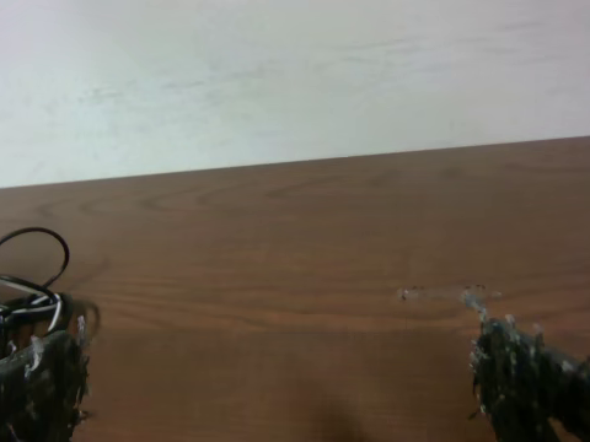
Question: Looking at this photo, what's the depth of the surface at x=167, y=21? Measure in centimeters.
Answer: 54.6 centimeters

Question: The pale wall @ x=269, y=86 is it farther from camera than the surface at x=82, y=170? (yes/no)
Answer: no

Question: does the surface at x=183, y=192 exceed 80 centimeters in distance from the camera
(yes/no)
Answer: no

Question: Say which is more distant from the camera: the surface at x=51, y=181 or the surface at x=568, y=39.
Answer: the surface at x=51, y=181

